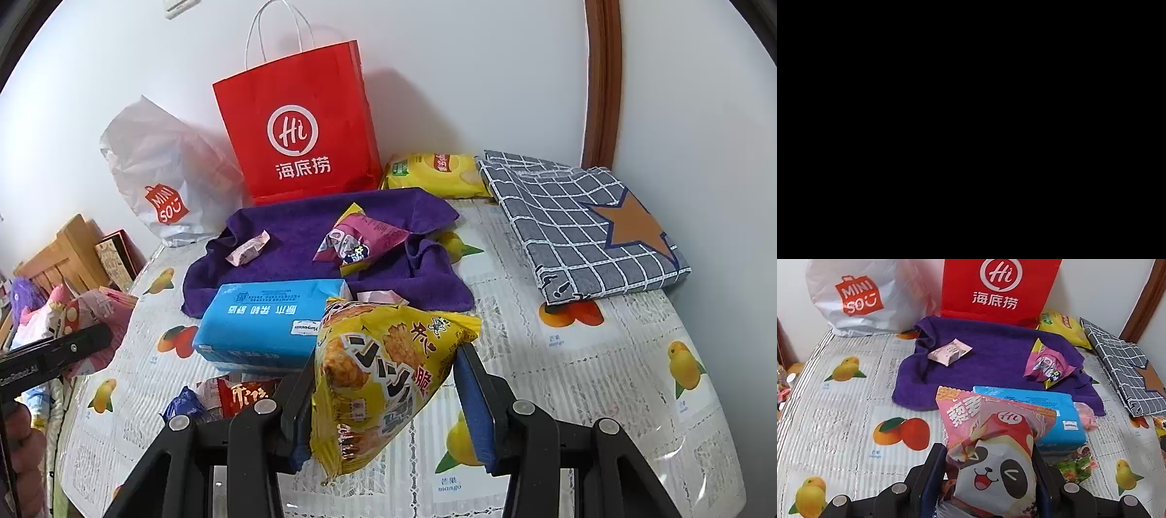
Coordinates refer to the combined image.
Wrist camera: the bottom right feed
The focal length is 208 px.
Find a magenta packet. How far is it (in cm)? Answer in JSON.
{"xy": [1046, 364], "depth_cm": 34.7}
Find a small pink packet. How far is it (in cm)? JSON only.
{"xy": [949, 353], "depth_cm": 36.5}
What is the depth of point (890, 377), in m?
0.331
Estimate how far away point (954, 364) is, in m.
0.376
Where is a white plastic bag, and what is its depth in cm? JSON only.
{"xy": [860, 277], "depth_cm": 27.3}
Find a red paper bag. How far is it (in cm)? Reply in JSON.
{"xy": [1004, 267], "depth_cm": 34.7}
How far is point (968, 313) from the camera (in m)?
0.427
